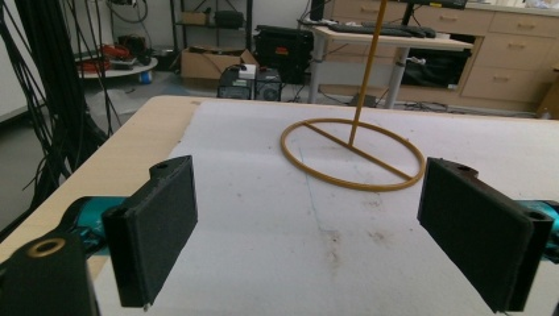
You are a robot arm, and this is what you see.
What depth does the camera see pixel [438, 74] at?
2.6 m from the camera.
What's the distance to pixel [202, 91] from the camera position?
Roughly 2.4 m.
Which is closer to the camera if you compare pixel [343, 75] and pixel [33, 154]?
Pixel [33, 154] sits closer.
